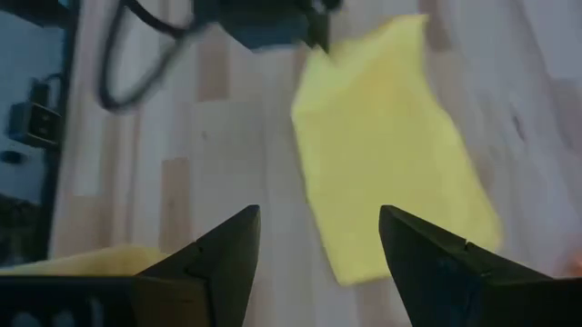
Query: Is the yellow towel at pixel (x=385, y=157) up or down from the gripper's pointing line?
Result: Down
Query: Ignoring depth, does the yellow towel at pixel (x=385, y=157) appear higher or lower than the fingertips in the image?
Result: Higher
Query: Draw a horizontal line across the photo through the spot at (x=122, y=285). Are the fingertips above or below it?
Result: Above
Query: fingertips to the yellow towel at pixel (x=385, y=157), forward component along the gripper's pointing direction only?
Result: 23.4 centimeters
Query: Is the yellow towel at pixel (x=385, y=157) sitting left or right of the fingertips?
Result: Right
